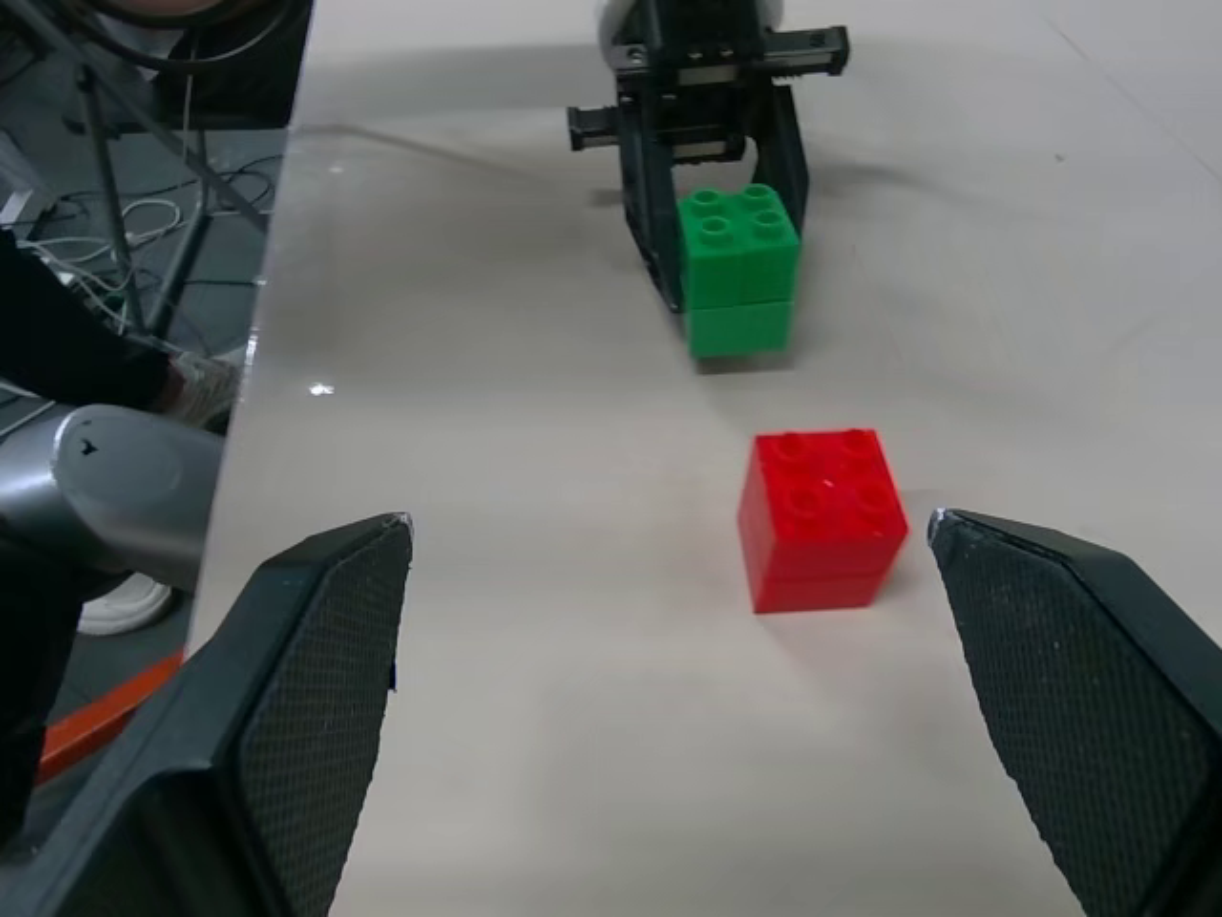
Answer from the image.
Measured along its longest side, the green cube at pixel (749, 329) is about 1.2 inches.
In camera coordinates, the green cube at pixel (749, 329) has a depth of 9.1 inches.
The toy at pixel (821, 514) has a depth from the camera of 6.7 inches.
